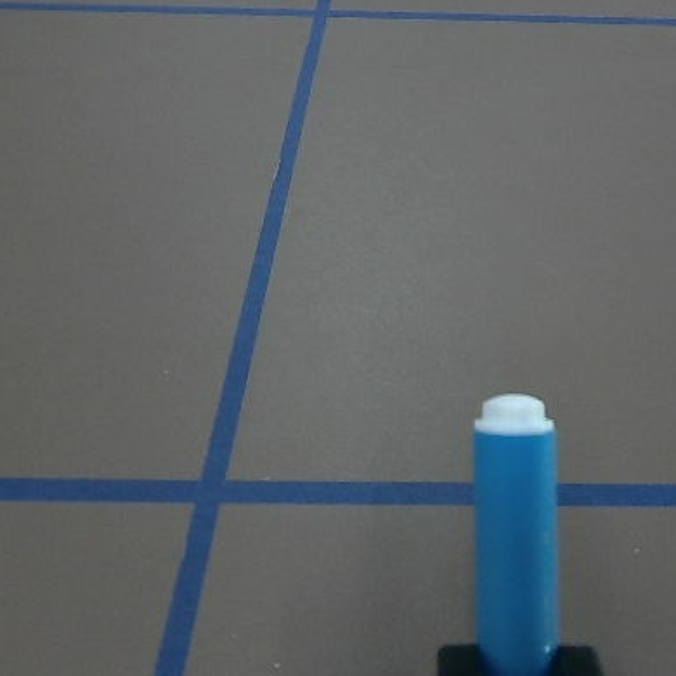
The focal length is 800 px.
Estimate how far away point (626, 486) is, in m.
0.331
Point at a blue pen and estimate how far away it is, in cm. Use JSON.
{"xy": [513, 434], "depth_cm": 24.9}
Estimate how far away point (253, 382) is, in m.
0.363
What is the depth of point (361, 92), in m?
0.533
